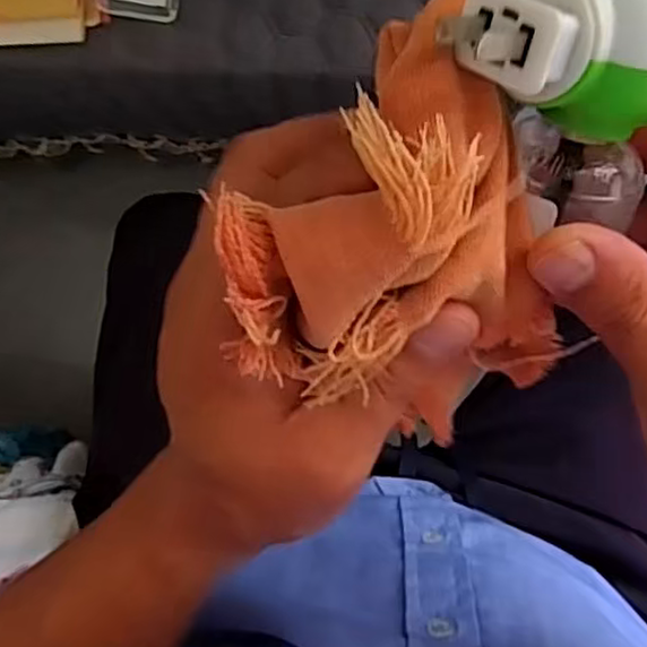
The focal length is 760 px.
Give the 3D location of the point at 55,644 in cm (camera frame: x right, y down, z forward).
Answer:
(-9.8, 11.7, 29.8)

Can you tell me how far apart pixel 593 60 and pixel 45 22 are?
59.7 cm

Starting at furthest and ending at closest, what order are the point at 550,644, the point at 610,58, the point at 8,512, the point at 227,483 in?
the point at 8,512, the point at 550,644, the point at 227,483, the point at 610,58

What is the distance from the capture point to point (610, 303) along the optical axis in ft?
0.670

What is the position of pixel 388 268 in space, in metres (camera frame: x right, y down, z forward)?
(0.015, -0.013, 0.176)

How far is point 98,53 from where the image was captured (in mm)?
677

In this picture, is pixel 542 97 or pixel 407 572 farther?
pixel 407 572

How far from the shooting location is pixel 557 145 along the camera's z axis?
0.220 meters

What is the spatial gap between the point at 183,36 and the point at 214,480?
528 mm

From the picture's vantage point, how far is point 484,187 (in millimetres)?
190

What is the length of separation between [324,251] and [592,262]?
75mm

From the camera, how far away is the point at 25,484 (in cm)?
69.6

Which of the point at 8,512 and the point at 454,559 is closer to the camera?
the point at 454,559

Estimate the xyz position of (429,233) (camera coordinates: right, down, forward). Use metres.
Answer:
(0.024, -0.020, 0.168)

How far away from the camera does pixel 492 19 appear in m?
0.171

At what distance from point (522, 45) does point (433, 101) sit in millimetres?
23

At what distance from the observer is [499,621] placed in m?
0.342

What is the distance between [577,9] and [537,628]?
277 mm

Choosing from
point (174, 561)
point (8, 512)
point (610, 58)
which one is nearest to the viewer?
point (610, 58)

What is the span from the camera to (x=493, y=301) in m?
0.212

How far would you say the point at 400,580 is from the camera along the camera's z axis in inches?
14.60

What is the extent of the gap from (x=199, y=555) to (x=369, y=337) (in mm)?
107

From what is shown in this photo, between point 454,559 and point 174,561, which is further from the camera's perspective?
point 454,559
